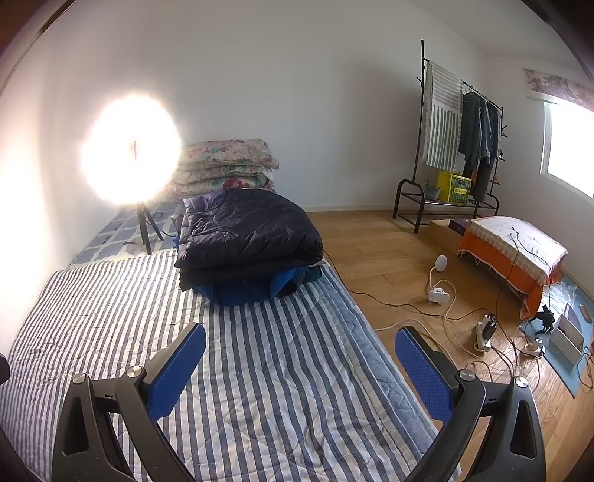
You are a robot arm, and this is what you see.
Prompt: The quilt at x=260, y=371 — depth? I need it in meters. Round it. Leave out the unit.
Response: 0.33

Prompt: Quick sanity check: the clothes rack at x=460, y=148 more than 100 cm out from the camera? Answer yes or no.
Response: yes

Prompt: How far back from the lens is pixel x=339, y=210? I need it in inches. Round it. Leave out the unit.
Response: 78

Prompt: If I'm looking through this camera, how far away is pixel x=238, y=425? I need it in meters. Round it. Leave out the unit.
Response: 0.25

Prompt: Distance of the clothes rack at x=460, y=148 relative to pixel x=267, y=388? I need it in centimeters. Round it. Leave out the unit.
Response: 230

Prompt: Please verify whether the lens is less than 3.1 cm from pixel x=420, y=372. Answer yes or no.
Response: no

